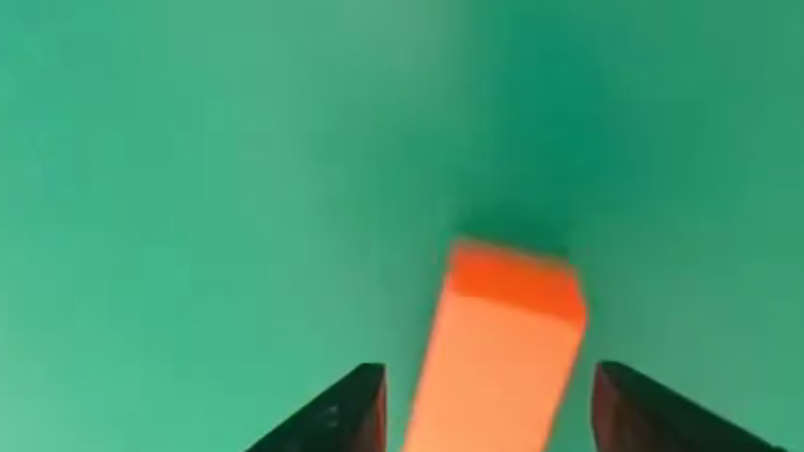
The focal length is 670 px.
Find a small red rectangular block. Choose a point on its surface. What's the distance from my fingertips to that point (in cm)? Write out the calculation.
Where the fingertips would meet: at (504, 396), depth ≈ 11.0 cm
Small red rectangular block: at (487, 393), depth ≈ 12.9 cm
Ahead = object depth − fingertip depth = 12.9 − 11.0 = 1.9 cm
Right of the fingertips ≈ -0.1 cm
Down from the fingertips ≈ 0.3 cm
Straight-line distance = √(ahead² + right² + down²) = √(1.9² + (-0.1)² + 0.3²) = 1.9 cm
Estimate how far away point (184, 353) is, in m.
0.172
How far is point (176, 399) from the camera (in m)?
0.177
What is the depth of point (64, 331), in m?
0.174
